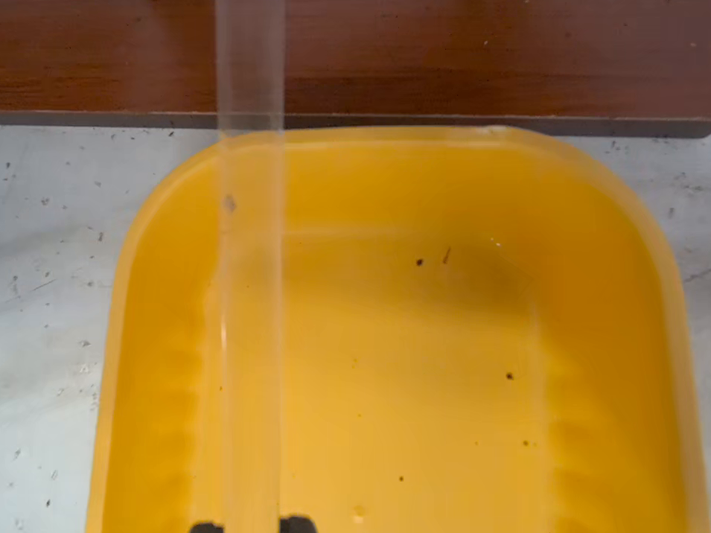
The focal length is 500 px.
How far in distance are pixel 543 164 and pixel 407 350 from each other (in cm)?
8.4

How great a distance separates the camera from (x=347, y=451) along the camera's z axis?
20.5 centimetres

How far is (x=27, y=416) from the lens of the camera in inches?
8.20

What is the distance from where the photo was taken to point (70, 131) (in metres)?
0.233

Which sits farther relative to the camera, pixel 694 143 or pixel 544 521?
pixel 694 143

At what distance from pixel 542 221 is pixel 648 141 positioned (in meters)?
0.074

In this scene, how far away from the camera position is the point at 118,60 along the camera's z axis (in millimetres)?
222

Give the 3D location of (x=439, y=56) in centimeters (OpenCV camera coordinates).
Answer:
(3.3, -8.2, 22.2)

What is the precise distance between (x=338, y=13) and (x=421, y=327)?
0.437ft

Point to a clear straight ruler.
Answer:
(250, 214)

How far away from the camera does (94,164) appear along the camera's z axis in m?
0.230

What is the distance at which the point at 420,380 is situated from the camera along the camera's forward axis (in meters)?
0.211

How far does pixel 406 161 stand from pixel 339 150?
23 mm

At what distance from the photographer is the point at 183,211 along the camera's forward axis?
0.169m

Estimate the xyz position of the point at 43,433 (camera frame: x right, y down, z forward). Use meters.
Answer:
(-0.144, 0.073, 0.207)

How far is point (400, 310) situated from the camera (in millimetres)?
216
